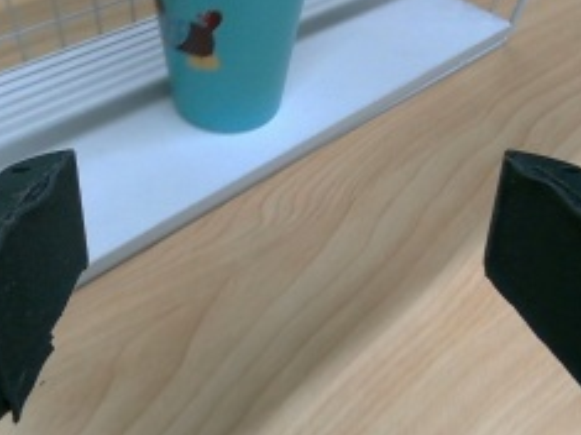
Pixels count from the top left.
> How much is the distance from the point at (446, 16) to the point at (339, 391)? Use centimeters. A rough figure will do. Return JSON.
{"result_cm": 30}
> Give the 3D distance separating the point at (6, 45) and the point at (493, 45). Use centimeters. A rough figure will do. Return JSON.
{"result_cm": 34}
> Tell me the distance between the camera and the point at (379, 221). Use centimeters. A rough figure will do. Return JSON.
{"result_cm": 27}
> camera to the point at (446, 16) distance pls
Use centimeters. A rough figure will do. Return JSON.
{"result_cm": 40}
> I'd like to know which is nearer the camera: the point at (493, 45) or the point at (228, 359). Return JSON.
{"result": "point at (228, 359)"}
